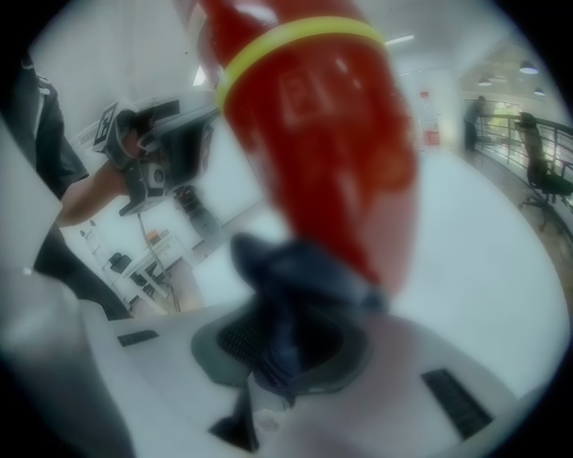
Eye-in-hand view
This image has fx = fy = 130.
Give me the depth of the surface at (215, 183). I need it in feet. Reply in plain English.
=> The z-distance from the camera to the surface at (215, 183) is 9.8 feet.
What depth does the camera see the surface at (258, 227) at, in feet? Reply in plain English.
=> The surface at (258, 227) lies at roughly 1.2 feet from the camera.
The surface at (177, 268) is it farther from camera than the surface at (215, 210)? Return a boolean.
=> False
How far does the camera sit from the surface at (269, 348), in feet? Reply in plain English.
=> As far as I can tell, the surface at (269, 348) is 0.3 feet from the camera.
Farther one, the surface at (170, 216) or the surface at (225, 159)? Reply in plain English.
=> From the camera's viewpoint, the farther of the surface at (170, 216) and the surface at (225, 159) is the surface at (225, 159).
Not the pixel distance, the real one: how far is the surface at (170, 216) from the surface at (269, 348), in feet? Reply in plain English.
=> Measured in 3D, the distance from the surface at (170, 216) to the surface at (269, 348) is 11.3 feet.
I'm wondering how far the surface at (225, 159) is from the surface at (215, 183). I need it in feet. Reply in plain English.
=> As the crow flies, the surface at (215, 183) to the surface at (225, 159) is 2.2 feet.
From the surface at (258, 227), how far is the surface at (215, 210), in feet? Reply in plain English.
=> The real-world distance between the surface at (258, 227) and the surface at (215, 210) is approximately 10.5 feet.
